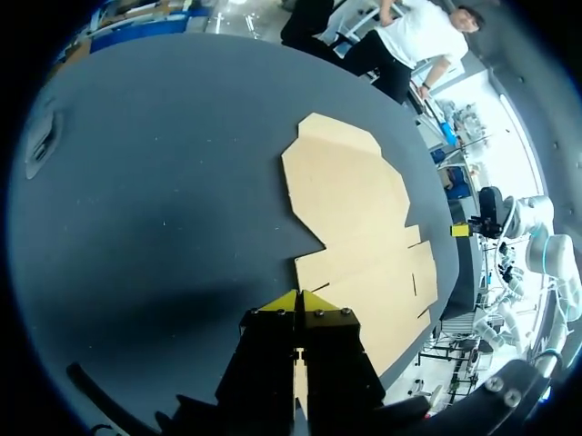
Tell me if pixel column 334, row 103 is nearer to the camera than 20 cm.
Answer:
no
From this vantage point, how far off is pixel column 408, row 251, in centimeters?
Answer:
roughly 30.0 cm
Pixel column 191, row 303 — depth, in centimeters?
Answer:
roughly 12.4 cm
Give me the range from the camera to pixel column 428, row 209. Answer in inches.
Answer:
roughly 16.1 in
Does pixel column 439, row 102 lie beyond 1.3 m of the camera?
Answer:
yes
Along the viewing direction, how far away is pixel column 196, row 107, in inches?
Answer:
roughly 6.3 in
